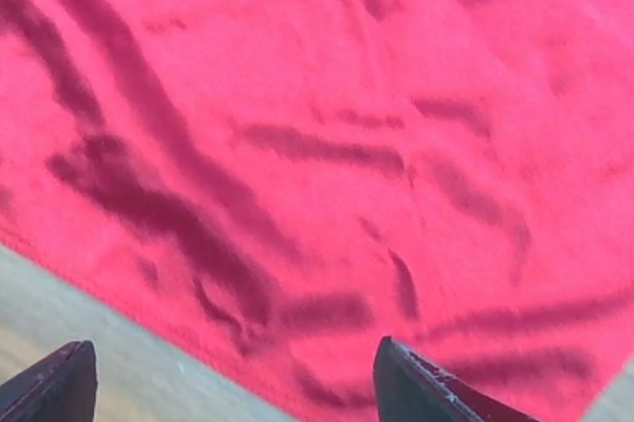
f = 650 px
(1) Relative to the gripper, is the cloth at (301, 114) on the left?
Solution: No
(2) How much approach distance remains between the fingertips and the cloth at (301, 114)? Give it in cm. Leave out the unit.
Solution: 13.4
